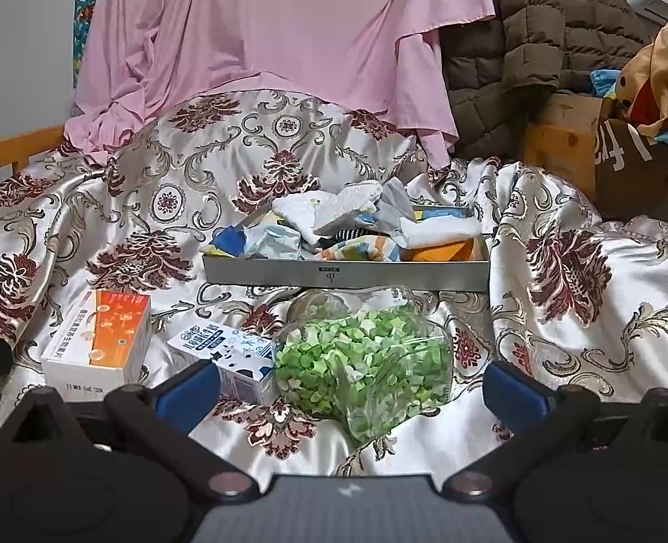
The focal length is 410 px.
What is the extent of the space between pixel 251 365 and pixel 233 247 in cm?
27.2

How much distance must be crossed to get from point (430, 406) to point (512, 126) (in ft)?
2.35

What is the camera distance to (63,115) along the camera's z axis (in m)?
1.13

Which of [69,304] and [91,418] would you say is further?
[69,304]

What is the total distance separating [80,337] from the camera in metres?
0.30

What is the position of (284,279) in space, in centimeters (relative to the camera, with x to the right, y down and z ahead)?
(-5.9, 1.0, 48.7)

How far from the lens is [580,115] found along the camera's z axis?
2.049 ft

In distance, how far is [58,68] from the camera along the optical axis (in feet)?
3.52

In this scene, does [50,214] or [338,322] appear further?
[50,214]

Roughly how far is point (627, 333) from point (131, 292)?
52.4cm

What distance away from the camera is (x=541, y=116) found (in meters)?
0.73

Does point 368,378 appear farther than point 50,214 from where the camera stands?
No

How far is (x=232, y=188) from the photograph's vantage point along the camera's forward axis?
0.71 metres

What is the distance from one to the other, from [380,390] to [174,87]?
111.8cm

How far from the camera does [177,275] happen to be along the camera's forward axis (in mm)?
516

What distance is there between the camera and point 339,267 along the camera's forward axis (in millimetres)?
463

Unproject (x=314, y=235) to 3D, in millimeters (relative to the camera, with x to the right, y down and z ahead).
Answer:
(-24, -45, 516)

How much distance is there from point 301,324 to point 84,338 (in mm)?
191

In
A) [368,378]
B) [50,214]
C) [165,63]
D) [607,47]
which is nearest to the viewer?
[368,378]

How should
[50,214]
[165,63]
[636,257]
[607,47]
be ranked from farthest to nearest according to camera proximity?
[165,63] > [607,47] > [50,214] > [636,257]

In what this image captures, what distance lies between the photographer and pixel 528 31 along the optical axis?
2.109 ft

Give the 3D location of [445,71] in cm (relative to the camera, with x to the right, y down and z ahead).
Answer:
(26.1, -47.5, 87.4)

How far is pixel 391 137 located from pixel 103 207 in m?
0.57
